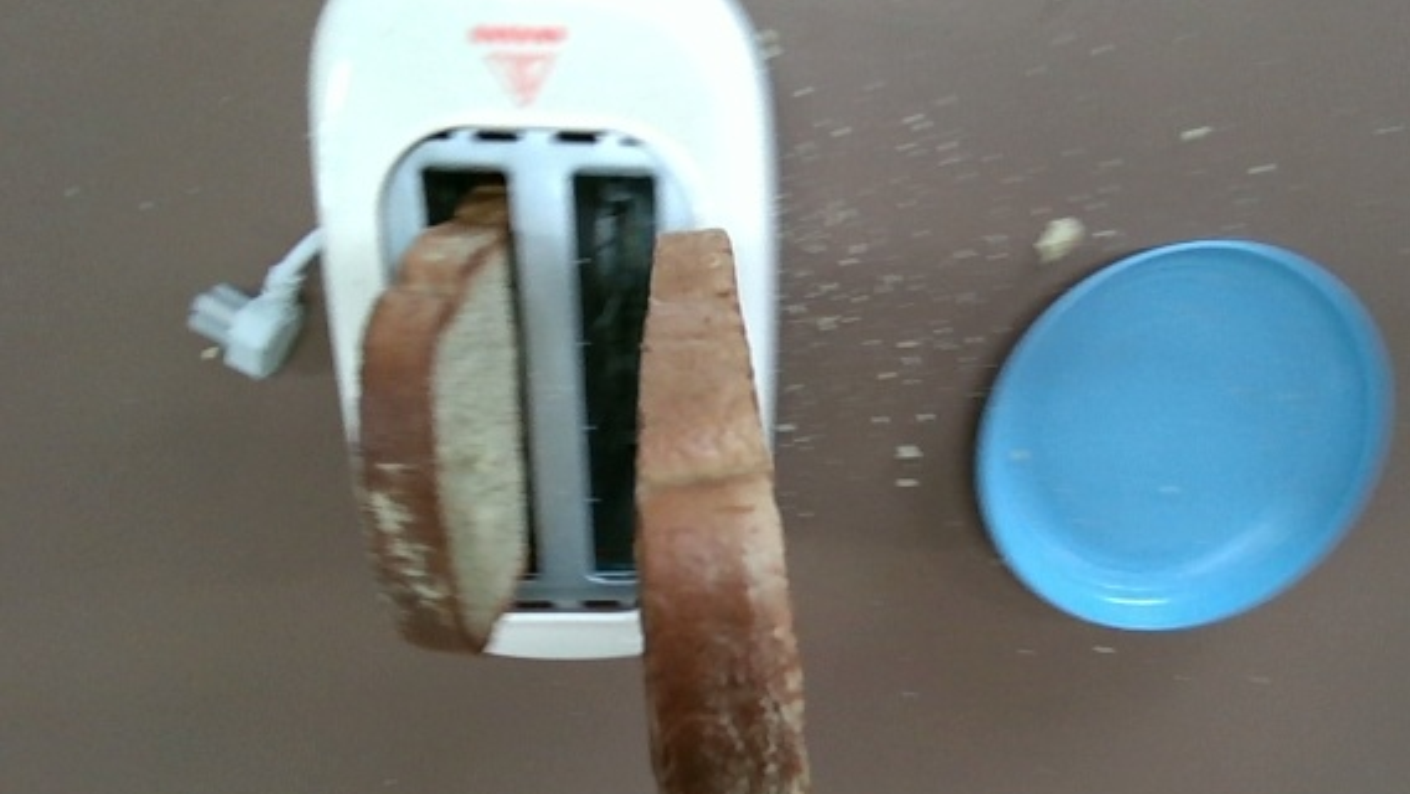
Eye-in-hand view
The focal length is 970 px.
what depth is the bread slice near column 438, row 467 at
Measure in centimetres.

22 centimetres or so.

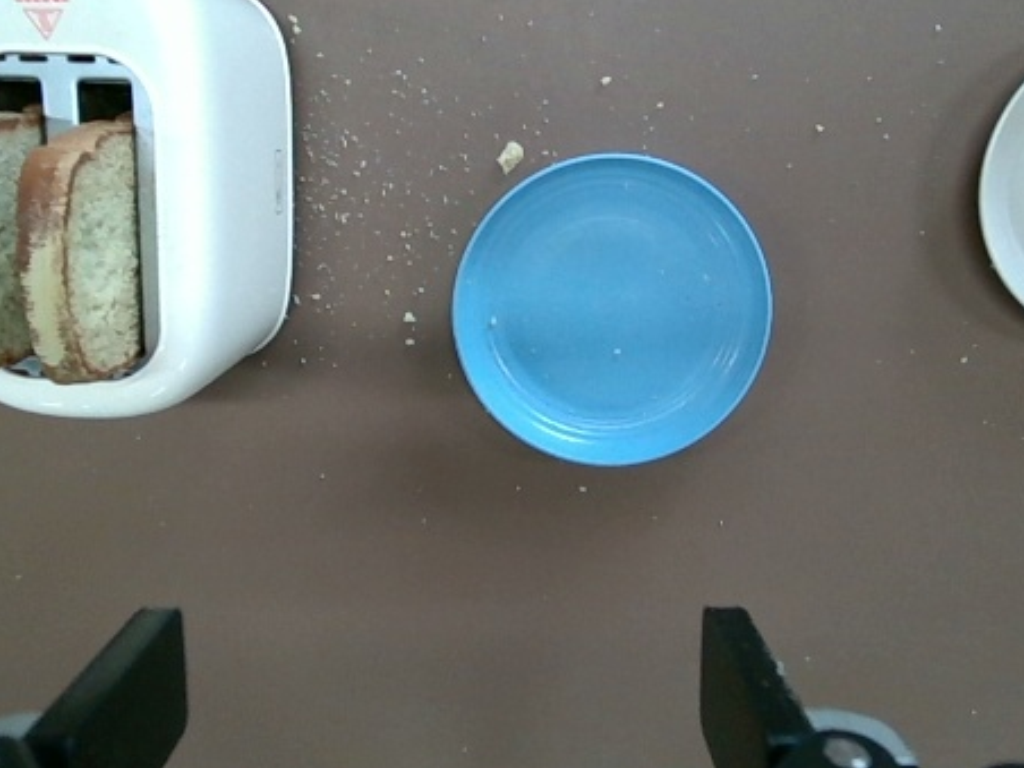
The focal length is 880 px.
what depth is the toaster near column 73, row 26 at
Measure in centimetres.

38 centimetres or so.

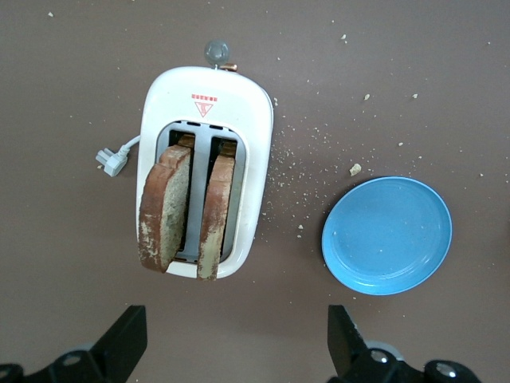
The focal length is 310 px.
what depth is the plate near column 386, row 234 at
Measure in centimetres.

49 centimetres or so.

